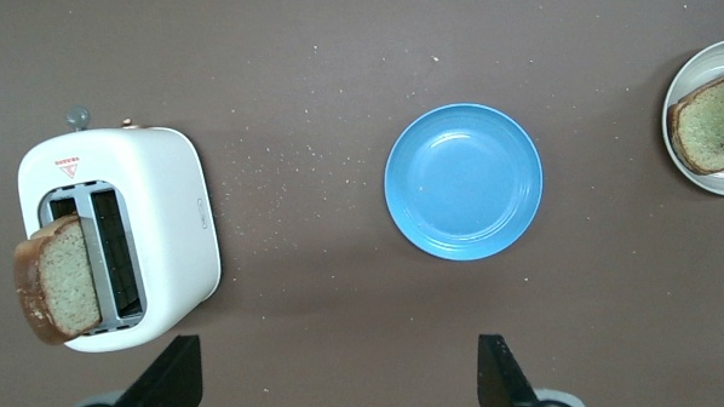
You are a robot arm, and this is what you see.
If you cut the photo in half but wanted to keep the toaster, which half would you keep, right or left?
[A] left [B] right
A
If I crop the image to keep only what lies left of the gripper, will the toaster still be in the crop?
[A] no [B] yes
B
